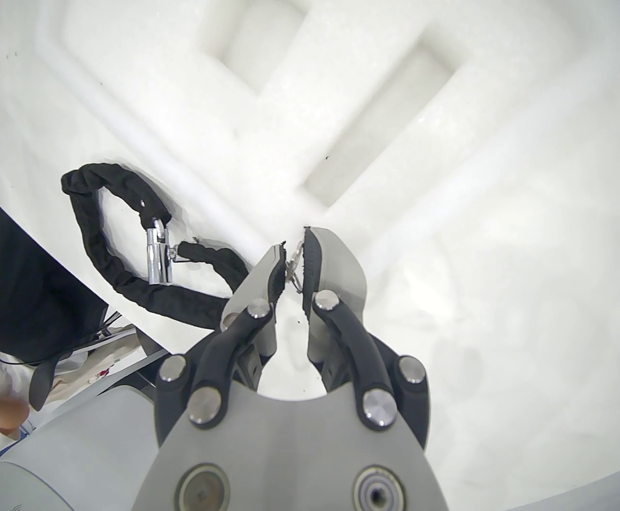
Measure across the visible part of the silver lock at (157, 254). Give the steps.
Physical size ≈ 5.6 cm
Opposite edges: (155, 219), (160, 284)
Size in the image = √((160 - 155)² + (284 - 219)²) = 65 px
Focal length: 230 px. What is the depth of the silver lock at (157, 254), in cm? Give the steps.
Distance from the camera = focal length · physical size / size in the image = 230 · 5.6 / 65 = 19.8 cm
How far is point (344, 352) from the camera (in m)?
0.071
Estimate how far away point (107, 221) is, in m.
0.249
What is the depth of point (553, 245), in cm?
13.5
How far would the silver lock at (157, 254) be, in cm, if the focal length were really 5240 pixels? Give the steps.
Distance from the camera = focal length · physical size / size in the image = 5240 · 5.6 / 65 = 451.4 cm
